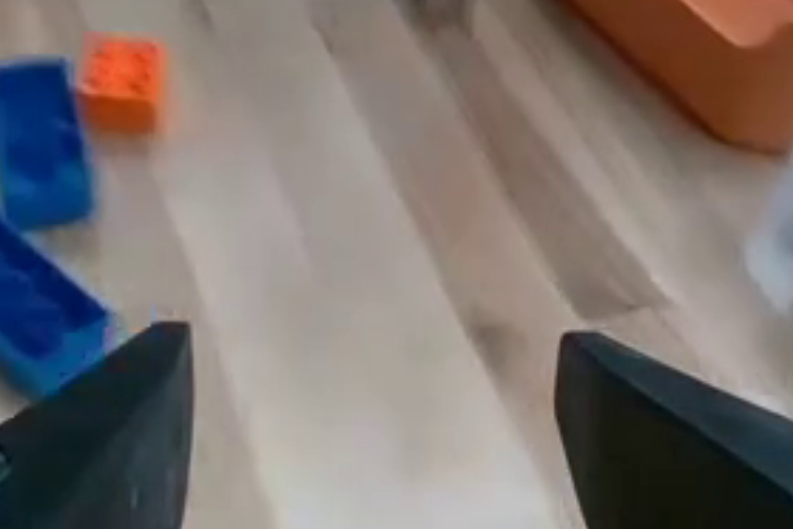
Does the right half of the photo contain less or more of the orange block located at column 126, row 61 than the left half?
less
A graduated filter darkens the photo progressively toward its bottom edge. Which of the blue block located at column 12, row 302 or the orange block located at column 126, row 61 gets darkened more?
the blue block
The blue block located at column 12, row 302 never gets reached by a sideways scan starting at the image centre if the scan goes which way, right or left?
right
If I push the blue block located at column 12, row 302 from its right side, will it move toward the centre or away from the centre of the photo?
away from the centre
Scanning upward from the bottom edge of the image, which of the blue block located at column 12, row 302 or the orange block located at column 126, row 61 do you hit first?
the blue block
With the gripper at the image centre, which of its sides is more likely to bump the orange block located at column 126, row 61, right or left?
left
